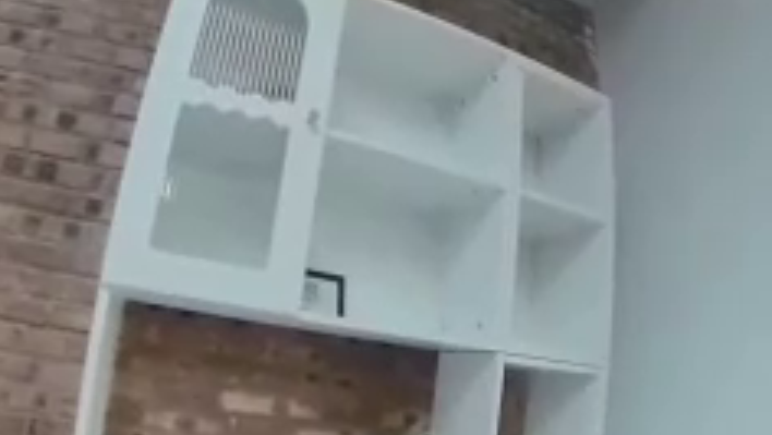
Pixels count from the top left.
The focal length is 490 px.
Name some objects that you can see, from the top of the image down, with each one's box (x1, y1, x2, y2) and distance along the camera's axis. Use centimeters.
- white cabinet: [507, 69, 612, 366]; 110.3 cm
- white cabinet: [304, 137, 507, 347]; 111.8 cm
- small picture frame: [301, 271, 347, 321]; 102.5 cm

